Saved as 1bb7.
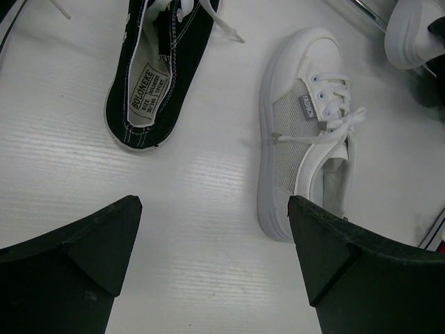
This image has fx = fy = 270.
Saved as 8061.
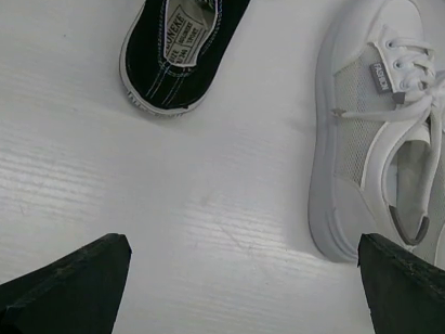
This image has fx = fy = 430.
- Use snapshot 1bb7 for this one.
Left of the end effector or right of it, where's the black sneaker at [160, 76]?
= left
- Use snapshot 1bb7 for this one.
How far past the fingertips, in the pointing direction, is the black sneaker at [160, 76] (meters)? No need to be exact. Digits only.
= 0.15
